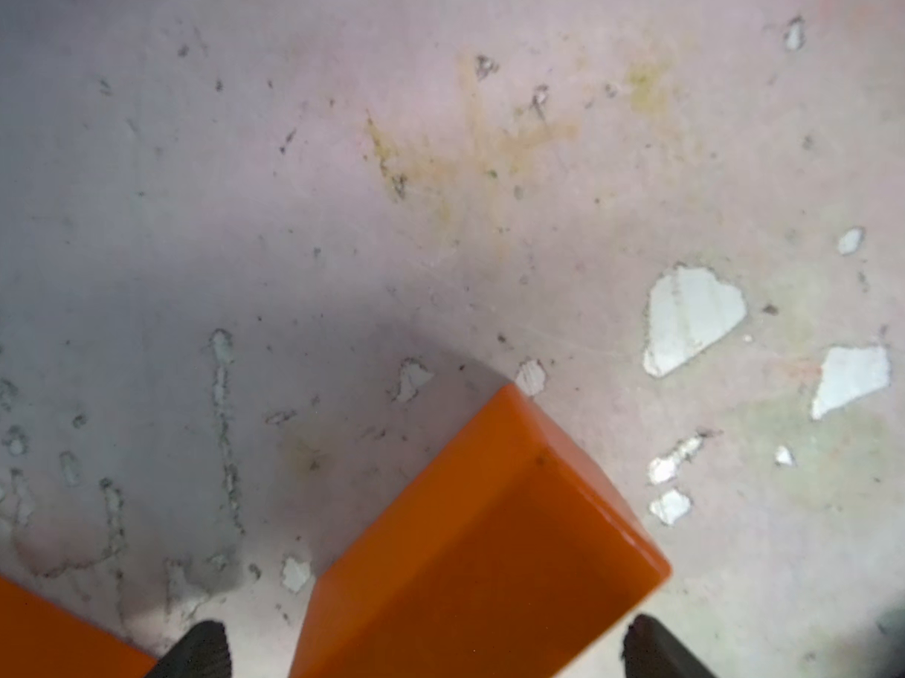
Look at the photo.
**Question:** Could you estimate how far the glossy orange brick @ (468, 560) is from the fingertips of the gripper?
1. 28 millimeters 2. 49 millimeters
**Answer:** 1

